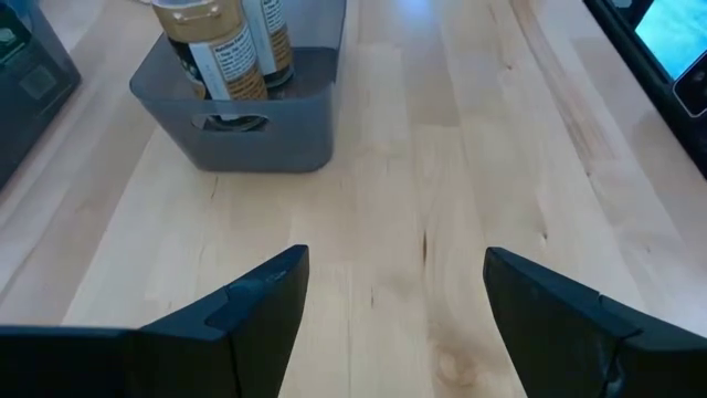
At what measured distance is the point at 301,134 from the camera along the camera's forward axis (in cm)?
24.9

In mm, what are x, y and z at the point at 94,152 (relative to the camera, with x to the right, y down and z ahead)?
(-229, -45, 309)

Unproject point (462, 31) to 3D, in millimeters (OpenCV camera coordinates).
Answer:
(120, -195, 403)

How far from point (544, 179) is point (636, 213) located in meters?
0.068

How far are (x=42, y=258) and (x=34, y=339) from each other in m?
0.290

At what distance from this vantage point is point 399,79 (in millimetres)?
356

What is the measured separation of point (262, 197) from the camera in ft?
0.911

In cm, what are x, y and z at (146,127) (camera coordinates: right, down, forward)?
(-19.2, -6.9, 32.5)

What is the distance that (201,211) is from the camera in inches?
10.68

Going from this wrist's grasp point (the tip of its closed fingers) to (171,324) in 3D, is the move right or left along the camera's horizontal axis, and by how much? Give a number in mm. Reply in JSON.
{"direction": "left", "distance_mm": 42}

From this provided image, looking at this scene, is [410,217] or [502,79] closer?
[410,217]

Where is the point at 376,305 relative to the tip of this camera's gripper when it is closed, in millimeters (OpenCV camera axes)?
(2, 46, 119)

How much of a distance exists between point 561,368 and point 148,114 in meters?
0.374

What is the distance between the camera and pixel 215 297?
0.234 feet

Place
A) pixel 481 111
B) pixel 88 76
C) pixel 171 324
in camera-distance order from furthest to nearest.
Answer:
pixel 88 76
pixel 481 111
pixel 171 324

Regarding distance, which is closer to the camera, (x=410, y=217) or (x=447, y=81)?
(x=410, y=217)

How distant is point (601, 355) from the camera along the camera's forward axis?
61mm

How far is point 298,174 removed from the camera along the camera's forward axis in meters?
0.290

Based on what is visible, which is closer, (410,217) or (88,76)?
(410,217)

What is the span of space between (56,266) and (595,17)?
0.591 metres

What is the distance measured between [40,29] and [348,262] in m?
0.346

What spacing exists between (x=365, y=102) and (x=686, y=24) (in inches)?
15.07

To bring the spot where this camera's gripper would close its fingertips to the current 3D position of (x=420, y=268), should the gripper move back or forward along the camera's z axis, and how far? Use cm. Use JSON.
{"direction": "forward", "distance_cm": 13.3}

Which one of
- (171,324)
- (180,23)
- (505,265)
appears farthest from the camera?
(180,23)

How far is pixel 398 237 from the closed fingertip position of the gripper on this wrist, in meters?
0.148

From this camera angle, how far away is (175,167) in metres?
0.297

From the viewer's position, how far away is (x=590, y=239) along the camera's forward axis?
0.828 feet
